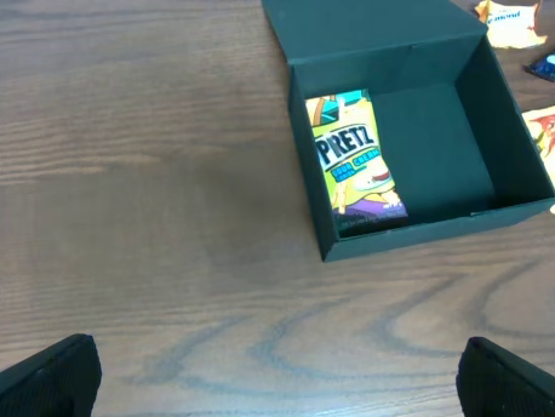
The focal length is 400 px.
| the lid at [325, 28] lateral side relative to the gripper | right |
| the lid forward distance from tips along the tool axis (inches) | 15 |
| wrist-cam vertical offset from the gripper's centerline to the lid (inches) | 3 up |
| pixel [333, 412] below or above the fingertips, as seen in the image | below |
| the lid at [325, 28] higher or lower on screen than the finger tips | higher |
